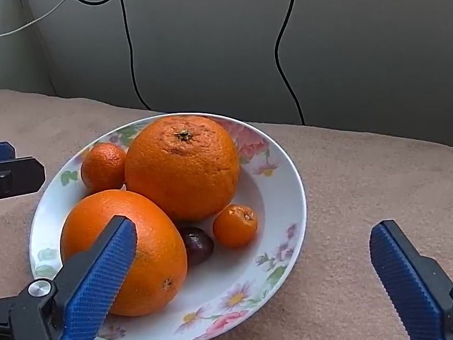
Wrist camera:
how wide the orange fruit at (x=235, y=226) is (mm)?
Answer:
28
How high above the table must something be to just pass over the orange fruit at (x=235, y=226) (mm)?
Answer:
29
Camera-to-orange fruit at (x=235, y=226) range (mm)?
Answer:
182
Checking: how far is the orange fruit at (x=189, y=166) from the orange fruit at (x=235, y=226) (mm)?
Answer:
43
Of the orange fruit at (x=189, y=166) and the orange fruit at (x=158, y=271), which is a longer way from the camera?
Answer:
orange fruit at (x=189, y=166)
